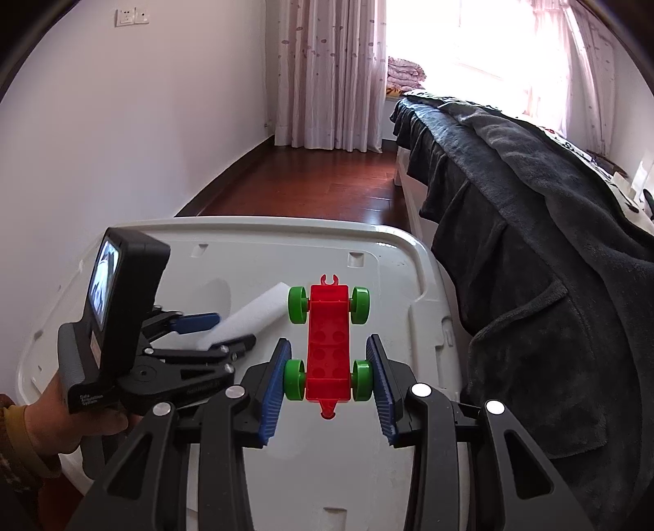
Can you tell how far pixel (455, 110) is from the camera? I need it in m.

0.473 m

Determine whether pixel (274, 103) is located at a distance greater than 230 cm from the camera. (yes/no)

No

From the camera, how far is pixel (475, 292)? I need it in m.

0.256 m

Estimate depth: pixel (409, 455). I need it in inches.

6.4 in

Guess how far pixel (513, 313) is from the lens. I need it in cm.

16.4 cm

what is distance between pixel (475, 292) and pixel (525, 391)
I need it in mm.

136 mm

